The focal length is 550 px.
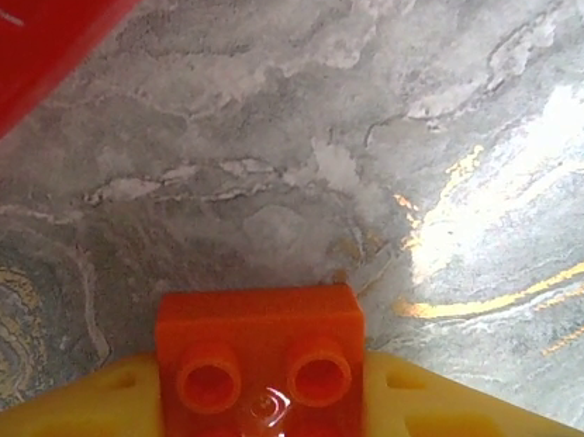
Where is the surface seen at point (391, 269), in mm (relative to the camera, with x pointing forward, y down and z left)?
(93, 8, -16)

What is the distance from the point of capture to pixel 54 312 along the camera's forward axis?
0.089 metres

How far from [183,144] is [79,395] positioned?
0.038 metres

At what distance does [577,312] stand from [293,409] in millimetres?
53

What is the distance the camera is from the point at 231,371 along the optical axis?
0.080 m

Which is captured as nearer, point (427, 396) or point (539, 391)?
point (427, 396)

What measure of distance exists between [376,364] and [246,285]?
0.93 inches

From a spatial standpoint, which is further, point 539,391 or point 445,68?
point 539,391

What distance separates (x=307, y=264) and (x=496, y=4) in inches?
1.92

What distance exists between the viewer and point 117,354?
0.305ft

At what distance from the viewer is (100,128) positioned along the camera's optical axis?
0.262 feet

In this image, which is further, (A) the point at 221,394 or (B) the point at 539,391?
(B) the point at 539,391

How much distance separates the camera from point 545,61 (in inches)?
3.32

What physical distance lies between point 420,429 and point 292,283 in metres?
0.030

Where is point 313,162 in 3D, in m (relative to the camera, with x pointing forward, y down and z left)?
(0.085, -0.009, -0.003)

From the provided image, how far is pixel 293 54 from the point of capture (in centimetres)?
8.0

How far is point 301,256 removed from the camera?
0.297 ft

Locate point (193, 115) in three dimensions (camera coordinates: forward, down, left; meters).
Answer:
(0.081, -0.015, 0.015)

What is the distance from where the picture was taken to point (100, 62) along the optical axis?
3.02 inches

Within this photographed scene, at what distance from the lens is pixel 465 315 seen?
0.321 feet

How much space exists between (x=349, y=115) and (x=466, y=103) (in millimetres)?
18
